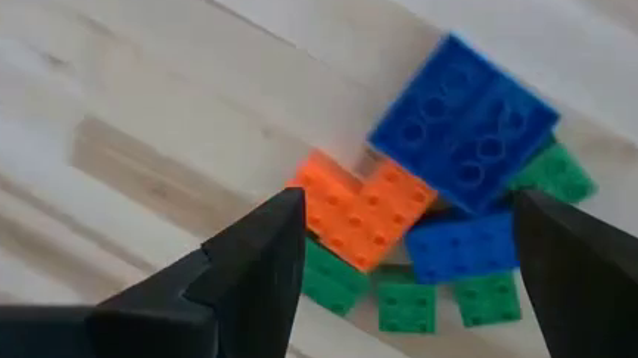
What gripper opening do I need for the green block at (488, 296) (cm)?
About 3.0 centimetres across.
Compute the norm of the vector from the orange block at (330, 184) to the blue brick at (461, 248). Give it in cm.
Around 7.5 centimetres.
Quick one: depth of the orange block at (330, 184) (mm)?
It's roughly 246 millimetres from the lens.
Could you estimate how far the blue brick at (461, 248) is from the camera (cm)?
Its depth is about 24.3 centimetres.
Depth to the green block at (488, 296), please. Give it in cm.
It's roughly 25.2 centimetres from the lens.
